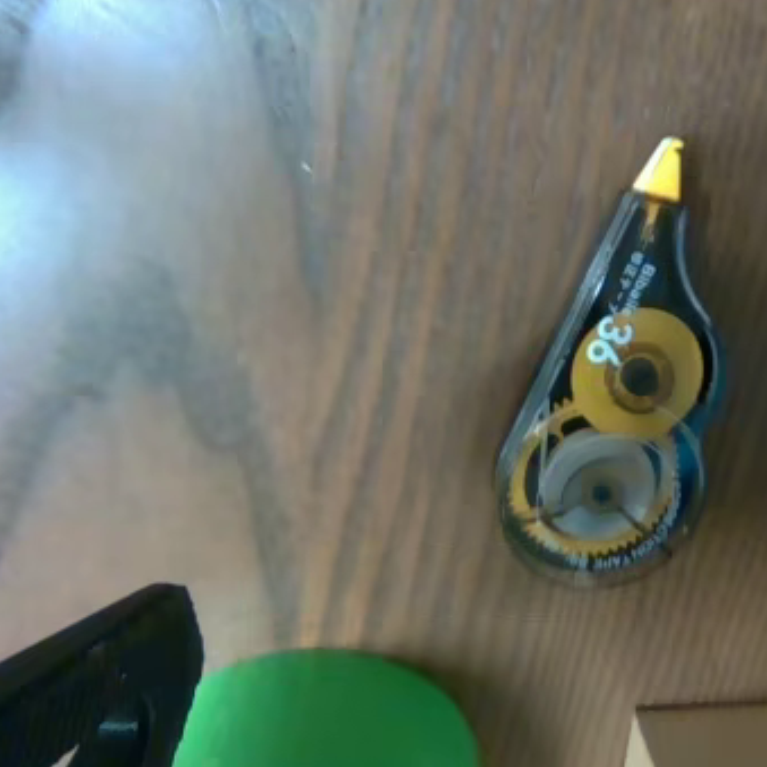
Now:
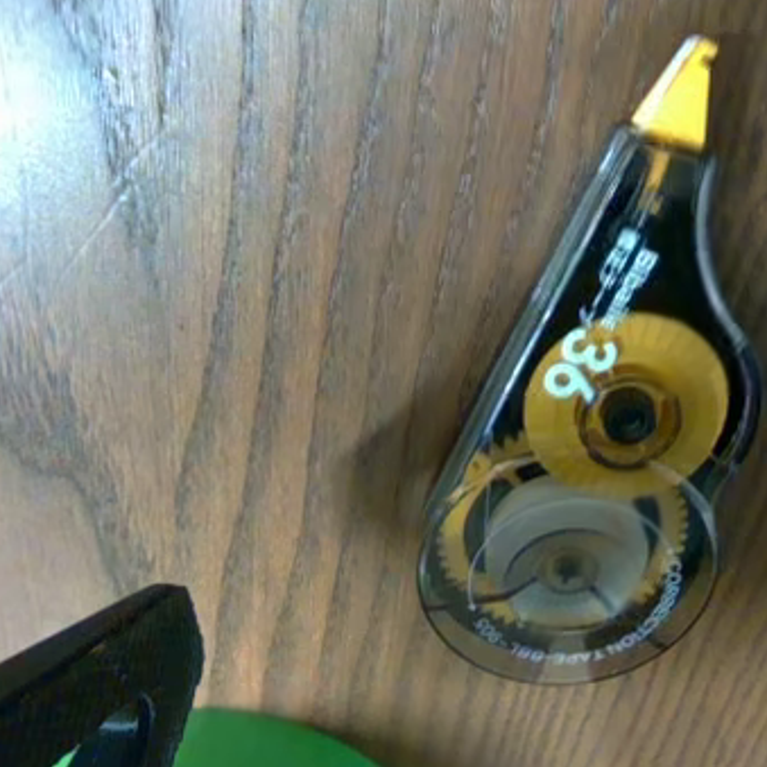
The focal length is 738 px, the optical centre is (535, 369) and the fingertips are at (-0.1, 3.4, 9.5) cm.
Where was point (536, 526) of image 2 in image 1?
[581, 457]
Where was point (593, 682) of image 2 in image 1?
[621, 586]
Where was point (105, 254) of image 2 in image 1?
[285, 284]
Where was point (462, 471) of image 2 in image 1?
[528, 424]
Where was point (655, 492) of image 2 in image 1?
[659, 434]
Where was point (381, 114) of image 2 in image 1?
[475, 188]
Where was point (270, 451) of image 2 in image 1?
[385, 425]
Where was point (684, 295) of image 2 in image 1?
[672, 295]
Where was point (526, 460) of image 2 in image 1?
[572, 414]
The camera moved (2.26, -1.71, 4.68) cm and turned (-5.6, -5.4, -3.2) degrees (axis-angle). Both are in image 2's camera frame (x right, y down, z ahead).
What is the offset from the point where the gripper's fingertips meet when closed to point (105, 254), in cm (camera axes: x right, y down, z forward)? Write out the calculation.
In image 1: (285, 284)
Lens distortion: small
With the camera's turn undone = (285, 284) rotated by (5.6, 5.4, 3.2) degrees = (364, 201)
Disparity in x = 364 - 105 = 259 px
Pixels from centre = 364 - 535 = -171 px
Depth = (focal length * move right - pixels from centre * move ahead) / disparity = (738 * 2.26 - (-171) * 4.68) / 259 = (1667.88 - (-800.28)) / 259 = 2468.16 / 259 = 9.5 cm
Right of the camera = (x - centre x) * depth / focal length = (105 - 535) * 9.5 / 738 = -5.5 cm
Down from the camera = (y - centre y) * depth / focal length = (254 - 369) * 9.5 / 738 = -1.5 cm
From the fingertips = (right, down, depth) - fingertips = (-5.5, -1.5, 9.5) - (-0.1, 3.4, 9.5) = (-5.4, -4.9, 0.0) cm
Would closing now pinch that exact spot? no
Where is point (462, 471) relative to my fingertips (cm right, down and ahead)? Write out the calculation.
In image 1: (528, 424)
Lens distortion: small
With the camera's turn undone = (528, 424) rotated by (5.6, 5.4, 3.2) degrees = (597, 353)
Disparity in x = 597 - 462 = 135 px
Pixels from centre = 597 - 535 = 62 px
Depth = (focal length * move right - pixels from centre * move ahead) / disparity = (738 * 2.26 - 62 * 4.68) / 135 = (1667.88 - 290.16) / 135 = 1377.72 / 135 = 10.2 cm
Right of the camera = (x - centre x) * depth / focal length = (462 - 535) * 10.2 / 738 = -1.0 cm
Down from the camera = (y - centre y) * depth / focal length = (471 - 369) * 10.2 / 738 = 1.4 cm
From the fingertips = (right, down, depth) - fingertips = (-1.0, 1.4, 10.2) - (-0.1, 3.4, 9.5) = (-0.9, -2.0, 0.7) cm
Would closing now pinch that exact spot? maybe
